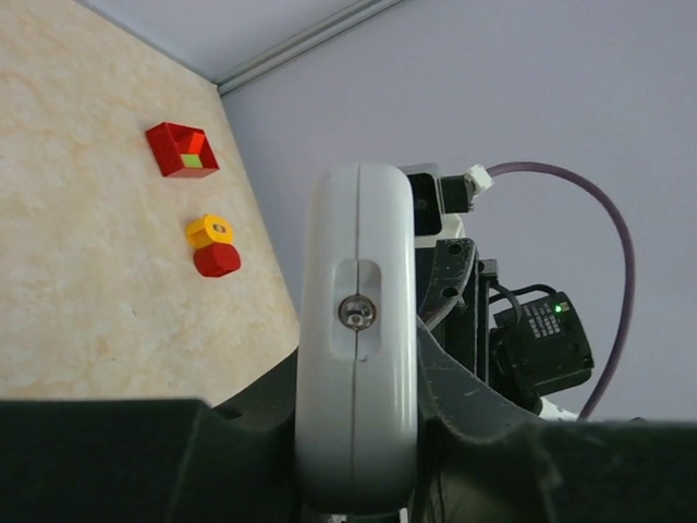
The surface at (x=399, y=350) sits 0.070 metres from the camera.
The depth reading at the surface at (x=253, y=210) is 0.840 metres.
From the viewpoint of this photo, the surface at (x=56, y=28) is 0.544 metres away.
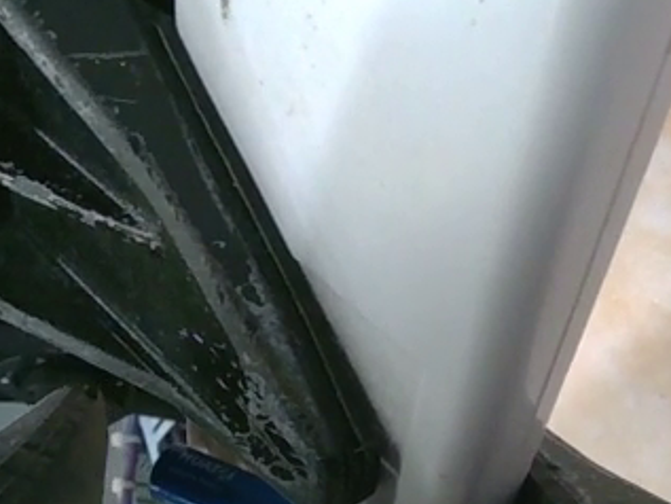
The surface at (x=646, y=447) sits 0.317 metres from the camera.
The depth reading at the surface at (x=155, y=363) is 0.117 metres.
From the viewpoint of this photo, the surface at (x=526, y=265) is 0.076 metres away.
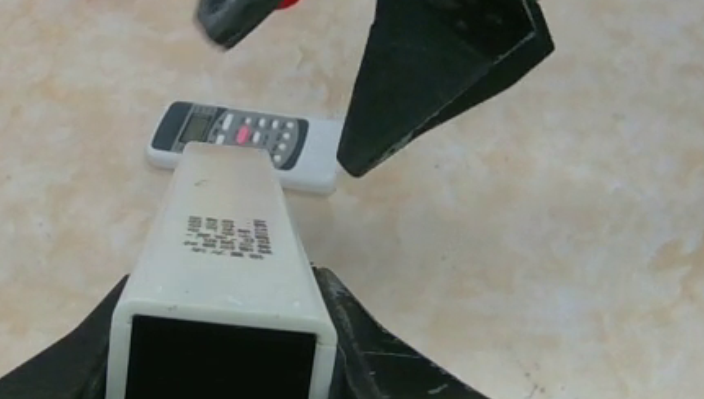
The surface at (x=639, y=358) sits 0.391 metres from the camera.
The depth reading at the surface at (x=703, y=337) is 0.398 metres.
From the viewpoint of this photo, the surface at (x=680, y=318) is 0.405 metres away.
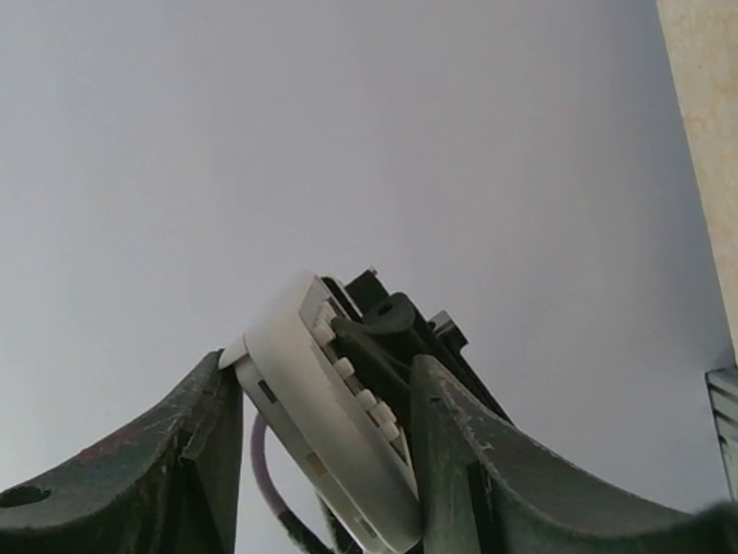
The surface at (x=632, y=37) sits 0.658 metres from the camera.
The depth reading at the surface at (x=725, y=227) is 0.591 metres.
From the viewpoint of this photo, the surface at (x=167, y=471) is 0.083 metres away.
